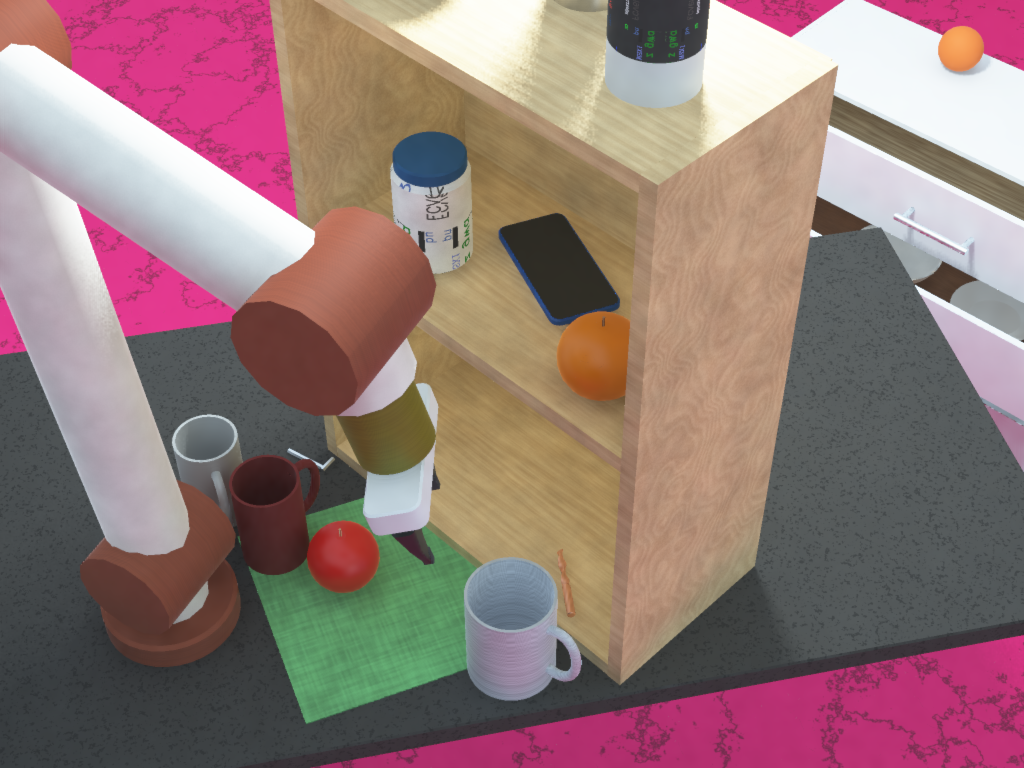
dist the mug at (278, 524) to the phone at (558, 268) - 0.4 m
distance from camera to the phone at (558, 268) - 1.5 m
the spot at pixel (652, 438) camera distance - 1.4 m
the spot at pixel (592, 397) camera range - 1.4 m
